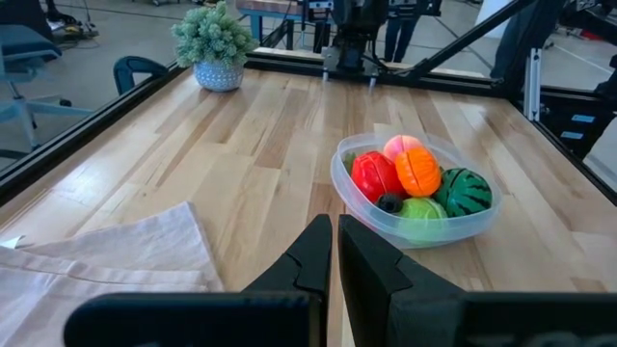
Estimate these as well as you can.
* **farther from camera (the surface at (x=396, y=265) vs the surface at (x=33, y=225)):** the surface at (x=33, y=225)
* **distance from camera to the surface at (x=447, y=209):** 0.314 m
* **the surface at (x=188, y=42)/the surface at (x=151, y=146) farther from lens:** the surface at (x=188, y=42)
